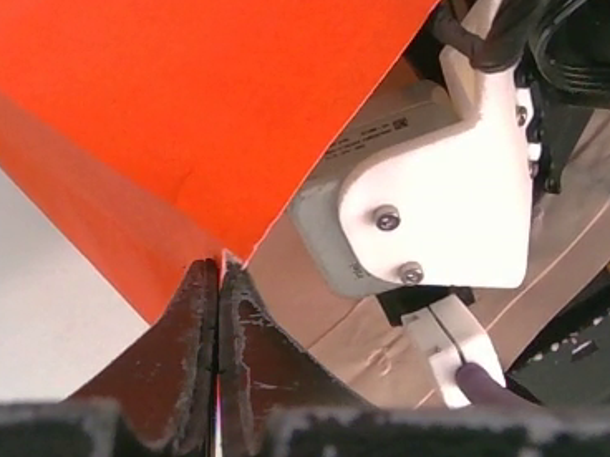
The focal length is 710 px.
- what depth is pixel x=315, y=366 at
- Pixel x=315, y=366 sits about 91 mm away.
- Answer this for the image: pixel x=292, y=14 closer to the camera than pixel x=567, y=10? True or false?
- True.
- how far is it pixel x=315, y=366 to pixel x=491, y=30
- 95 mm or so.
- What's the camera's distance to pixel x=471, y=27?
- About 165 mm.
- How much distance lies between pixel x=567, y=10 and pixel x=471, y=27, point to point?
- About 33 mm.
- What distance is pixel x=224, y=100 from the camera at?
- That's 149 mm.
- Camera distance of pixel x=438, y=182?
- Around 156 mm.
